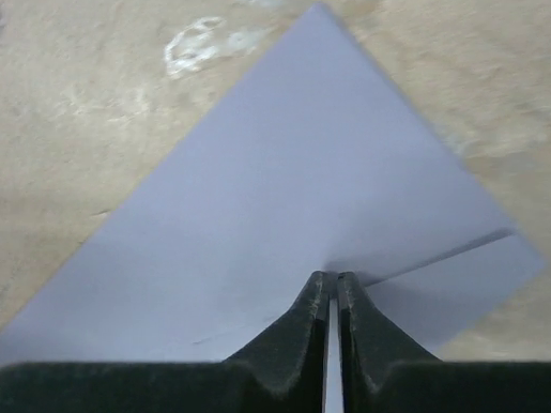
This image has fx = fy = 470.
In this photo, of the surface at (135, 353) and the surface at (450, 284), the one closer to the camera is the surface at (450, 284).
The surface at (505, 107) lies at roughly 13.7 cm from the camera.
The distance between the lens and the surface at (406, 317) is 15.6 cm.
